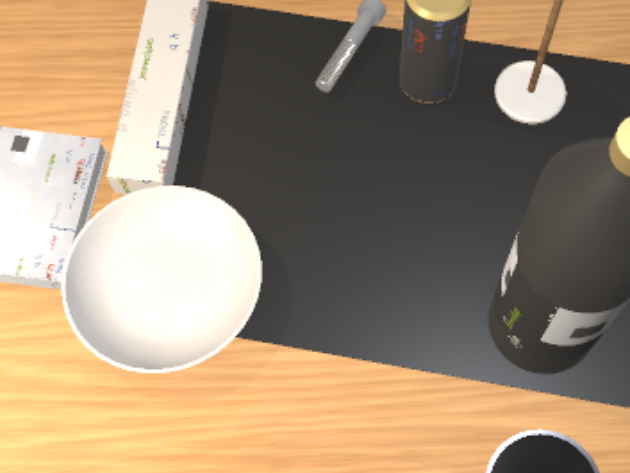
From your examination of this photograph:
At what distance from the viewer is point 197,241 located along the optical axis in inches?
32.02

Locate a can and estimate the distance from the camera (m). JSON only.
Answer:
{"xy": [434, 33], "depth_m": 0.757}

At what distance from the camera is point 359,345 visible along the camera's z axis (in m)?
0.78

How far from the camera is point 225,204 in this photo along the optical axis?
2.623 feet

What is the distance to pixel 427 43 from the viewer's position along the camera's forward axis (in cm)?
77.2

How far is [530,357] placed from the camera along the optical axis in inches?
28.75

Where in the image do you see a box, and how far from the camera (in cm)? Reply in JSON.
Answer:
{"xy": [159, 88], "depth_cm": 83.9}

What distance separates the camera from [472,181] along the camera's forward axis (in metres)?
0.83

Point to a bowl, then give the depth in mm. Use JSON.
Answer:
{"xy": [161, 279], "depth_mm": 802}

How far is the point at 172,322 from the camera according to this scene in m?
0.79
